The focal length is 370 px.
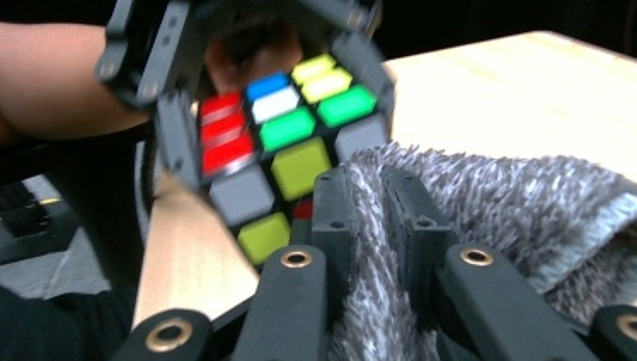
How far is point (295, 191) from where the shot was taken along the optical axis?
113mm

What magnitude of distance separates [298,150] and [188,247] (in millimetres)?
214

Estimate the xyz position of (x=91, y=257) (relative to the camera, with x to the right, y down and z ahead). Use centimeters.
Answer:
(-69.5, 23.7, 116.1)

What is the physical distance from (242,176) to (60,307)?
0.324 meters

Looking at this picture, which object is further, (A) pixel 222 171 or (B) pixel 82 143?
(B) pixel 82 143

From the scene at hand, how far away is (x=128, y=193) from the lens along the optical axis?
17.54 inches

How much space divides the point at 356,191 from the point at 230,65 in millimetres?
131

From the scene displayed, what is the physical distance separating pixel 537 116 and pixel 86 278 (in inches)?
47.47

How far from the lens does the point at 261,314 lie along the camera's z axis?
5.5 centimetres

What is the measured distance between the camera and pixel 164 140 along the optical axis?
119 millimetres

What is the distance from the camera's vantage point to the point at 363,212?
8.6 centimetres

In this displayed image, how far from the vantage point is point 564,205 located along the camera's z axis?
7.7cm

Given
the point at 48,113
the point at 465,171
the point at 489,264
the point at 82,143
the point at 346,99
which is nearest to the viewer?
the point at 489,264

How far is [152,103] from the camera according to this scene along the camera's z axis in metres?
0.128

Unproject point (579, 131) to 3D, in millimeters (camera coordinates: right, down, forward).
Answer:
(255, -47, 347)

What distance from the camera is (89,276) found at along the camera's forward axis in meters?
1.105

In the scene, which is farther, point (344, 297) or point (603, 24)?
point (603, 24)

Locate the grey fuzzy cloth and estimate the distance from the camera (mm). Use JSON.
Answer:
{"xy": [501, 215], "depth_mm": 81}
